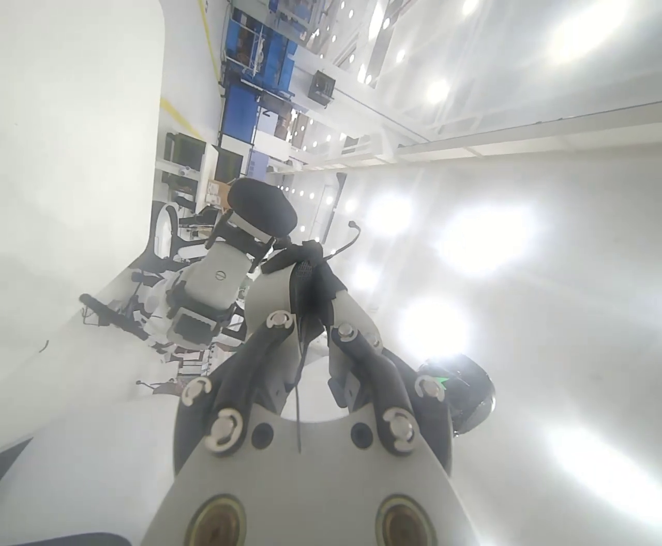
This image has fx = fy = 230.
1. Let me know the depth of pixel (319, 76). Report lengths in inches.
169
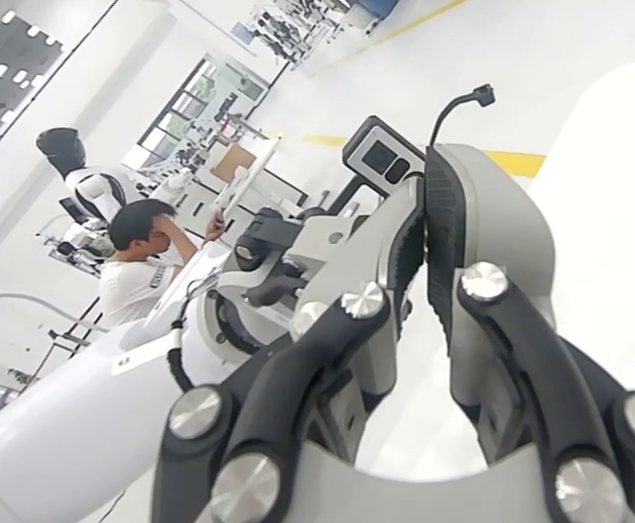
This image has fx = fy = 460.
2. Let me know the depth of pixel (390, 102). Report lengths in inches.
130
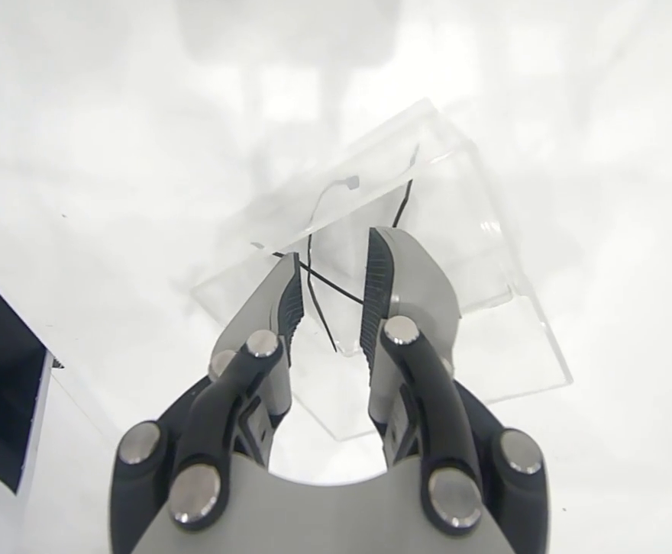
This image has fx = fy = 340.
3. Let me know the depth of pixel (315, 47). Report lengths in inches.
4
